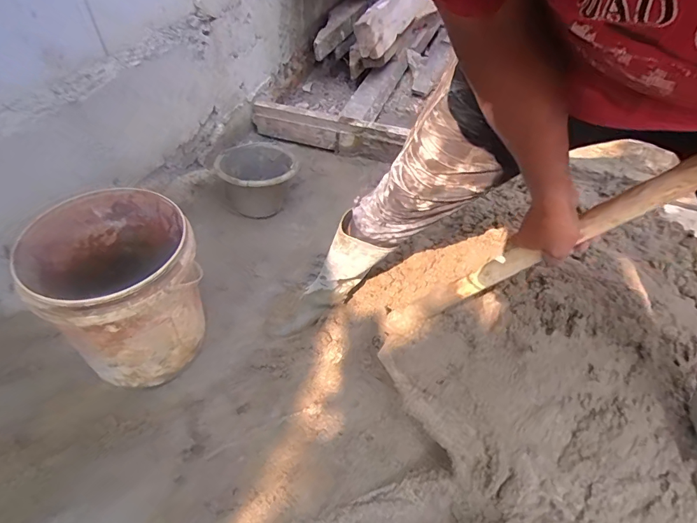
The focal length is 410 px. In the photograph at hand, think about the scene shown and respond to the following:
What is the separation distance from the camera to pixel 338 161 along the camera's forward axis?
1.513 m

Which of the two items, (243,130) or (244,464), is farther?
(243,130)

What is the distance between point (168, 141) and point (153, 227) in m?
0.449

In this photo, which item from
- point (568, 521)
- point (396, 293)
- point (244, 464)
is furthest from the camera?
point (396, 293)

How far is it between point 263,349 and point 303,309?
0.137 meters

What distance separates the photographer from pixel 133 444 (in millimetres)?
861

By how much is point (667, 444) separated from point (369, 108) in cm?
133.5

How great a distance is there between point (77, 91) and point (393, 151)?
97.9cm

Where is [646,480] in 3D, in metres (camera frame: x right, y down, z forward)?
(0.512, 0.374, 0.756)

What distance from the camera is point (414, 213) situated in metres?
0.738

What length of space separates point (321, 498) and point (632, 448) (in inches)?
22.48

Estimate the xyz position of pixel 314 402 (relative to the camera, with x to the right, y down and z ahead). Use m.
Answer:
(-0.080, 0.319, 0.959)

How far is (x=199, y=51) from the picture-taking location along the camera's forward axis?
1.246 meters

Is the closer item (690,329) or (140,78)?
(690,329)

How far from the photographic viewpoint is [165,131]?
121.2 cm

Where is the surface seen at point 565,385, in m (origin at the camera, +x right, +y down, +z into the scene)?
(0.396, 0.225, 0.787)

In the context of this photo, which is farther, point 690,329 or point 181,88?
point 181,88

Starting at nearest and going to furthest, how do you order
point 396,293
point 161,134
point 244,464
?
point 244,464, point 396,293, point 161,134

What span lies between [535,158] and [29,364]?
1.121m

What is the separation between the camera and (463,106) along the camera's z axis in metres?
0.593

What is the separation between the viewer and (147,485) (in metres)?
0.827

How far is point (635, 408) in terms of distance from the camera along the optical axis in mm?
761

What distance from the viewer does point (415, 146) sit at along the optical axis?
0.669 m
